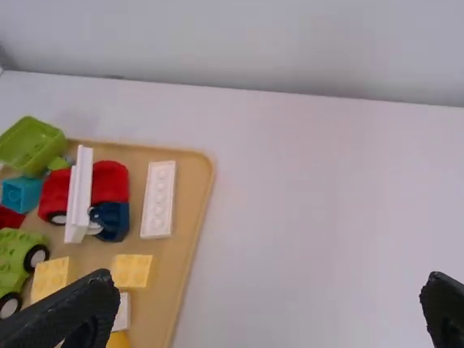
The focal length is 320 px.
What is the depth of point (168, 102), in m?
0.46
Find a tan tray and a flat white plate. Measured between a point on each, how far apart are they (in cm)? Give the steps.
Tan tray: at (185, 228), depth: about 35.0 cm
Flat white plate: at (158, 200), depth: about 36.0 cm
Difference in the image plane: about 4.4 cm
Depth difference = 36.0 - 35.0 = 1.0 cm
Distance = sqrt(difference in the image plane^2 + depth difference^2) = sqrt(4.4^2 + 1.0^2) = 4.5 cm
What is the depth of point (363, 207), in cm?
36.1
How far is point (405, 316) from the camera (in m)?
0.30
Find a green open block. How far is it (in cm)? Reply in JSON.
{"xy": [32, 145], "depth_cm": 38.5}
